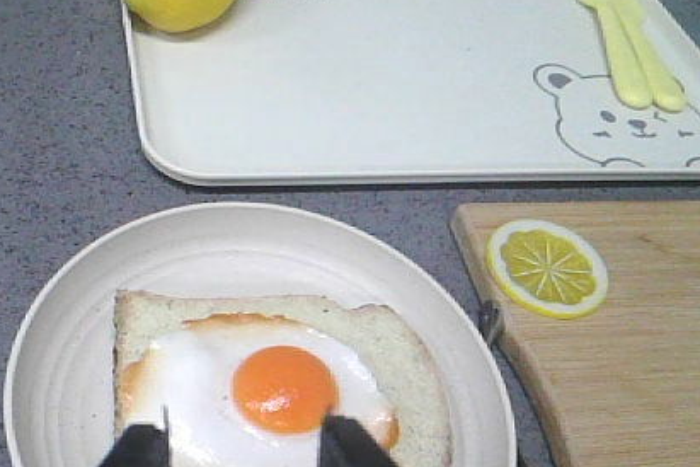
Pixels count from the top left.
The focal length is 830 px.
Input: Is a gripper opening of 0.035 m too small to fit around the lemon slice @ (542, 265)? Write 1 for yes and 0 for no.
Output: 1
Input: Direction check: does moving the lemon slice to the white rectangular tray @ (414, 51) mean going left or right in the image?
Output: left
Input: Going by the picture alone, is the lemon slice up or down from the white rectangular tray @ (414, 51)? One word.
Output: down
